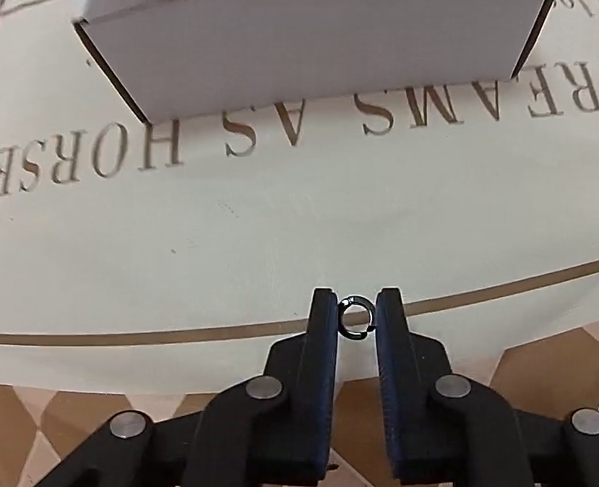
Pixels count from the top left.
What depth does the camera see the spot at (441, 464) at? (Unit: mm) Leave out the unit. 64
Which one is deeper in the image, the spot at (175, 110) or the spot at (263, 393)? spot at (175, 110)
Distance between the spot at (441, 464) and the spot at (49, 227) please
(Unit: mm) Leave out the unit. 193
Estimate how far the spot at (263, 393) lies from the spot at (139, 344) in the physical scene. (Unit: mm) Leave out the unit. 109
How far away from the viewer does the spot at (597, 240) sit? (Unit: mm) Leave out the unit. 156
